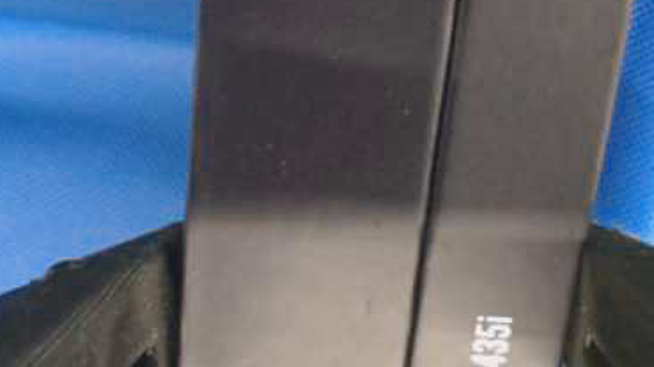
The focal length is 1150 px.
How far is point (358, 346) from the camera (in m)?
0.14
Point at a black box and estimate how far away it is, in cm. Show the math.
Location: (335, 270)
Endpoints: (189, 196), (585, 225)
Size in the image = sqrt((585 - 189)**2 + (225 - 196)**2) = 397 px
Physical size ~ 4.7 cm
Depth = focal length * physical size / size in the image = 1150 * 4.7 / 397 = 13.6 cm
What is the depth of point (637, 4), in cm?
21.8
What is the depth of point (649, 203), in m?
0.23
